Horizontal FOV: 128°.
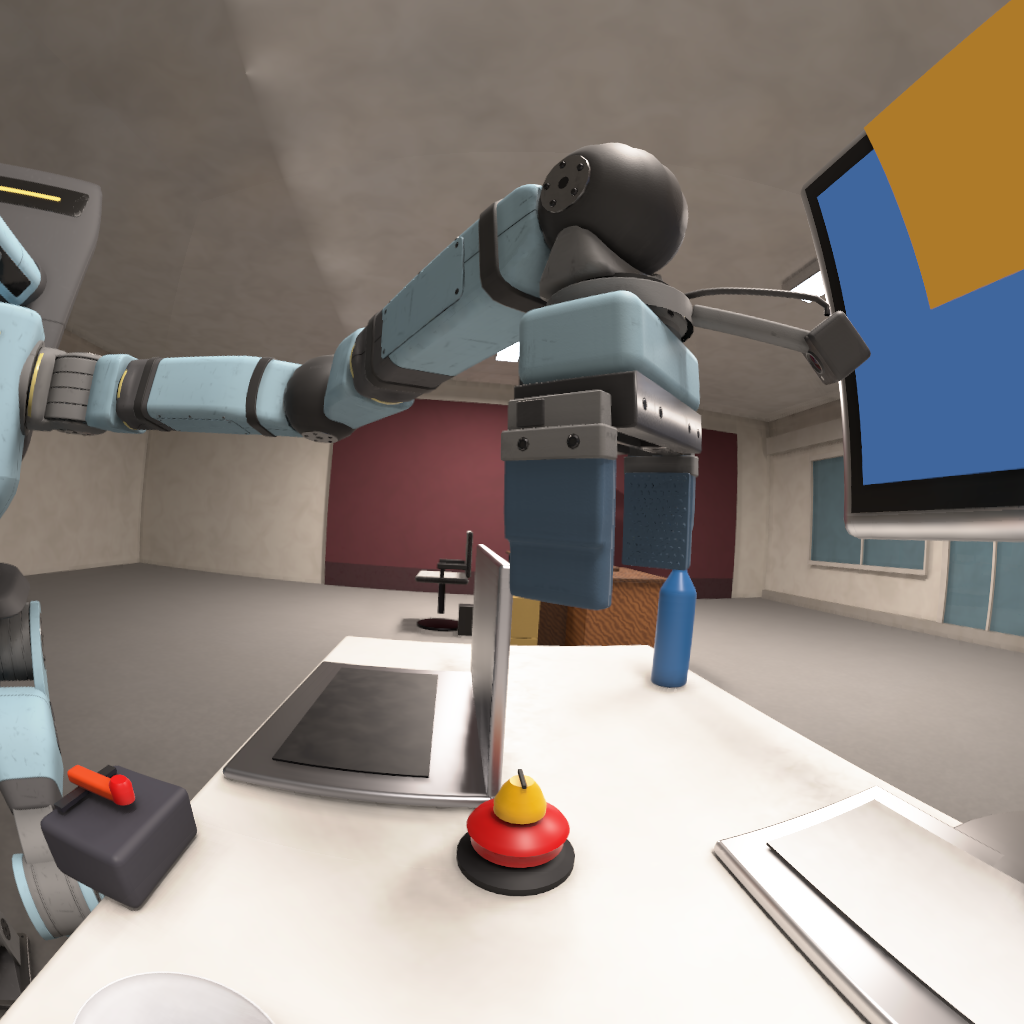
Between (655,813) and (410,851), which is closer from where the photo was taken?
(410,851)

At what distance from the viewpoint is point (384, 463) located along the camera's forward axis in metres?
6.523

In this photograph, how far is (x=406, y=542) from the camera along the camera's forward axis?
6532mm

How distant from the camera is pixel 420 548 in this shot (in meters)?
6.555

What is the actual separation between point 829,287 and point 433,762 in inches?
29.53

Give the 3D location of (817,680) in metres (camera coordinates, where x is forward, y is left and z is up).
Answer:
(2.699, -2.248, -1.240)

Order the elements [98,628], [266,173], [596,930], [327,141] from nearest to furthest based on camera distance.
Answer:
[596,930]
[327,141]
[266,173]
[98,628]

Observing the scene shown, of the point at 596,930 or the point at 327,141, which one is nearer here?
the point at 596,930

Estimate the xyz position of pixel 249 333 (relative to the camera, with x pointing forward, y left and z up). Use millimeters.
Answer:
(4751, 3254, 2213)

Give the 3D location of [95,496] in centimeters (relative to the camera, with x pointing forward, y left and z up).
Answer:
(479.6, 614.2, 22.9)

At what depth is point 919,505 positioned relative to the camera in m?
0.315

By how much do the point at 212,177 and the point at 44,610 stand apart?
3.773m

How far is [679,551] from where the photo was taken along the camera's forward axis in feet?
0.763

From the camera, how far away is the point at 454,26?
120.6cm

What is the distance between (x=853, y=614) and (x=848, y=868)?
658.6 centimetres

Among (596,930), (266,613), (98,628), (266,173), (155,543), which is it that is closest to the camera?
(596,930)

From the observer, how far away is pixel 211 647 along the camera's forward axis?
274.4 centimetres

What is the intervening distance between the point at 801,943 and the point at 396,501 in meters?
6.648

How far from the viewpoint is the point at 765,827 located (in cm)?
32.2

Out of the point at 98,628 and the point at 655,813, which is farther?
the point at 98,628

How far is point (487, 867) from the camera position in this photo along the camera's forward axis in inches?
11.52

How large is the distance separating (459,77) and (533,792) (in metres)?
2.685

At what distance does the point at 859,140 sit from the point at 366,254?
12.447 feet
